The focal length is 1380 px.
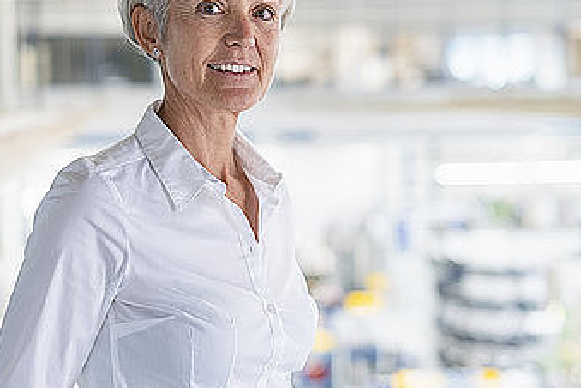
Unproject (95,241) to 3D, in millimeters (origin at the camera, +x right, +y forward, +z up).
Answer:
(-184, 1300, -44)

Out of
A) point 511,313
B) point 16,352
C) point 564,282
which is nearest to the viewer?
point 16,352

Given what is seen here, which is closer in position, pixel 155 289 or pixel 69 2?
pixel 155 289

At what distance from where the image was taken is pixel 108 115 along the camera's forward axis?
5.61 metres

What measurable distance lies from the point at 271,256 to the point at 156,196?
19 cm

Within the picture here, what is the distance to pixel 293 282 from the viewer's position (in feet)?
5.00

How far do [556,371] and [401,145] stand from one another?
4120mm

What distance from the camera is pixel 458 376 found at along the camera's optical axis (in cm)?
1034

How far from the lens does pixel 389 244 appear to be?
12.9 meters

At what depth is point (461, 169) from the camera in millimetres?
12135

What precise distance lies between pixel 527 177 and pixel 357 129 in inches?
59.4

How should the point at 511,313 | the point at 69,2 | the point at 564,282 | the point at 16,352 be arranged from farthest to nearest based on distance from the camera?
1. the point at 511,313
2. the point at 564,282
3. the point at 69,2
4. the point at 16,352

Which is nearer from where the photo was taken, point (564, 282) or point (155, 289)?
point (155, 289)

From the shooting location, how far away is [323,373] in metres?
11.6

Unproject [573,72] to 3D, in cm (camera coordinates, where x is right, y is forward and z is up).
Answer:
(250, 1217, 107)

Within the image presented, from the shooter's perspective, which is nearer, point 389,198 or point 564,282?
point 564,282

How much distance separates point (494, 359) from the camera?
38.2ft

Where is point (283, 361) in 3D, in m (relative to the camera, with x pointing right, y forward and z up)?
(-0.01, 1.49, -0.18)

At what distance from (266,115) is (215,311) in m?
5.25

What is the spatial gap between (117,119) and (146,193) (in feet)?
15.3

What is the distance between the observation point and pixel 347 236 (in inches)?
513

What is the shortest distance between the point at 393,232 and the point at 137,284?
11.6m

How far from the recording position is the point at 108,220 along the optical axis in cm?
131
